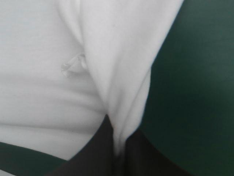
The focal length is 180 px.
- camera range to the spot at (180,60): 5.2 in
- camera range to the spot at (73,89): 5.7 in
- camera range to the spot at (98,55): 4.8 in
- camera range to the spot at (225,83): 5.0 in
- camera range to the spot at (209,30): 4.9 in
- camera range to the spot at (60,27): 5.6 in
